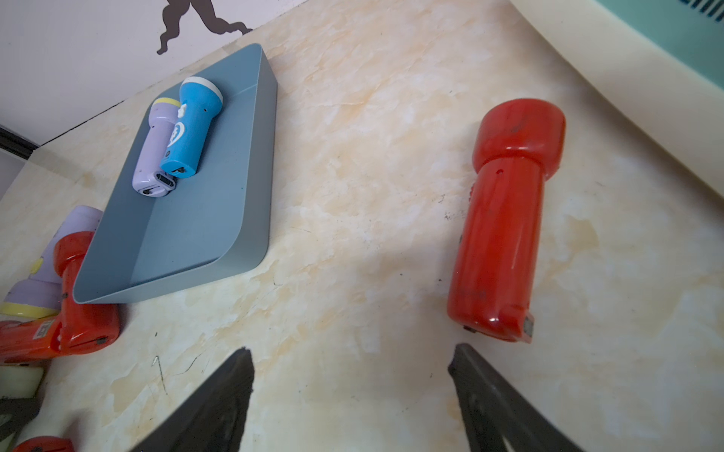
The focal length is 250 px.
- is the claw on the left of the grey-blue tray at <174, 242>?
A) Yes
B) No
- B
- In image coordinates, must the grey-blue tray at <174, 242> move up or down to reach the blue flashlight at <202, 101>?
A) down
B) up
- B
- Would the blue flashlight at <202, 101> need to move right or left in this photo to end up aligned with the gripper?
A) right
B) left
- A
